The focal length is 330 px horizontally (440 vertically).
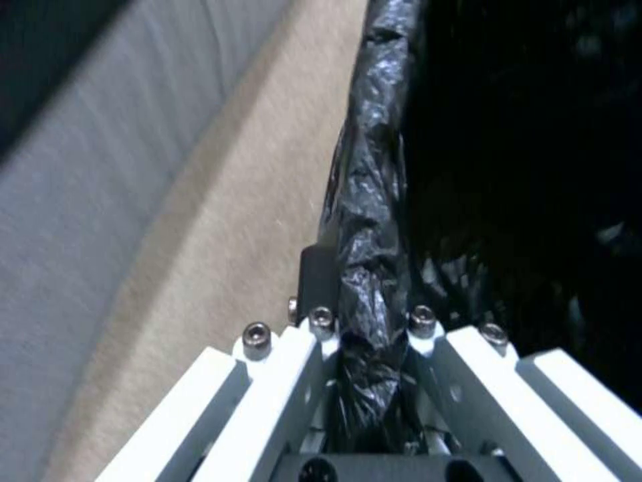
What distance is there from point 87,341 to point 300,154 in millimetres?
314

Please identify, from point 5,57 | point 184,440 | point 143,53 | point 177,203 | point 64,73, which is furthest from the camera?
point 177,203

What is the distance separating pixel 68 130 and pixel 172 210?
17.1 cm

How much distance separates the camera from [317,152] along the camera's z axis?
1.580 ft

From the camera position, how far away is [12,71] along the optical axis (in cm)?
23.9

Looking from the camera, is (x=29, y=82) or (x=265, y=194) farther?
(x=265, y=194)

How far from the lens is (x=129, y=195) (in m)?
0.368

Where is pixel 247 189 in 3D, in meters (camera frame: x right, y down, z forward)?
(-0.107, -0.054, 0.463)

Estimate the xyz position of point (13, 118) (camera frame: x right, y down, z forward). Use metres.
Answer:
(-0.237, -0.070, 0.246)

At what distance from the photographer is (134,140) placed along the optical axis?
357mm

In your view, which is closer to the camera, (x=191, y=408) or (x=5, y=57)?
(x=191, y=408)

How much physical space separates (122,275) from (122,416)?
4.68 inches

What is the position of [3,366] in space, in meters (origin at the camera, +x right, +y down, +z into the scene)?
(-0.277, 0.081, 0.279)

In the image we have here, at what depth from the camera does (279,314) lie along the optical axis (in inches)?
15.41

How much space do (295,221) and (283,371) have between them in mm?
364

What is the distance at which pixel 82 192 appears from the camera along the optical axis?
312 mm

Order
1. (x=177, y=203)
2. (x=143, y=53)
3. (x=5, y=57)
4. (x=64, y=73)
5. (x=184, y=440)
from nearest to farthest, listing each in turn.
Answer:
1. (x=184, y=440)
2. (x=5, y=57)
3. (x=64, y=73)
4. (x=143, y=53)
5. (x=177, y=203)

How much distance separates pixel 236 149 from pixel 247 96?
8.1 centimetres

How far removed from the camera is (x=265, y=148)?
488 millimetres

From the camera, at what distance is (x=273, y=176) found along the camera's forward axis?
1.538ft

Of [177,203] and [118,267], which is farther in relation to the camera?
[177,203]

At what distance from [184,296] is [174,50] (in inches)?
8.71

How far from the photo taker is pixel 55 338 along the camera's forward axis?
31.8 centimetres
